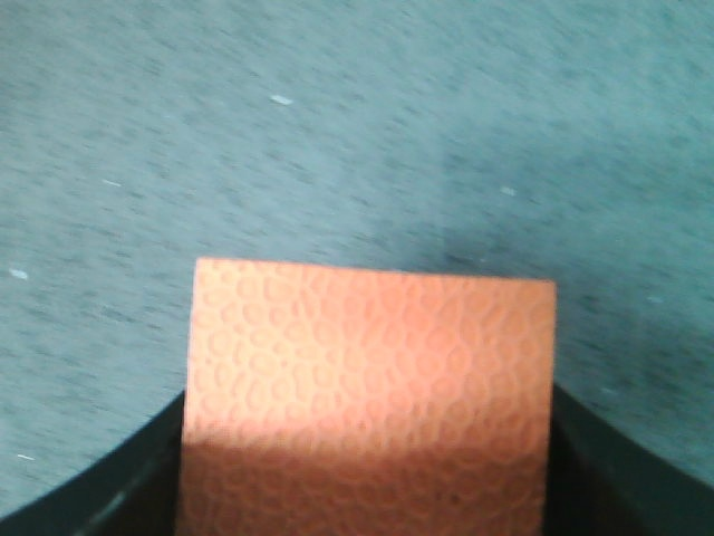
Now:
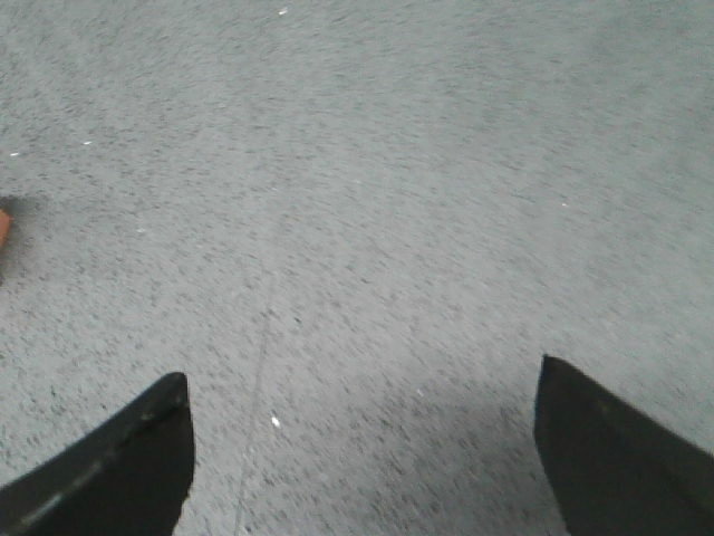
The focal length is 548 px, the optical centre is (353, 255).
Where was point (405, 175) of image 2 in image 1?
out of view
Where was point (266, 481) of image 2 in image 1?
out of view
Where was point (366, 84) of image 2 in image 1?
out of view
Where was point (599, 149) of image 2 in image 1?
out of view
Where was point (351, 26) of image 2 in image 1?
out of view
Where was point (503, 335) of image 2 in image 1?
out of view
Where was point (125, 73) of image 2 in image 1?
out of view
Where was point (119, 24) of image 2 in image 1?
out of view
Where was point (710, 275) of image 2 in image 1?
out of view
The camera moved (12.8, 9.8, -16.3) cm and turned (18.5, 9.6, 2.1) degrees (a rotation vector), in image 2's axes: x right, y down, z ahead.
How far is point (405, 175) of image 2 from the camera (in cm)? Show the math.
Same point in image 1: out of view, so can't triangulate
Depth ≈ 40.0 cm
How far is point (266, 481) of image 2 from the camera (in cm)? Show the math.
Same point in image 1: out of view, so can't triangulate
Depth ≈ 30.0 cm
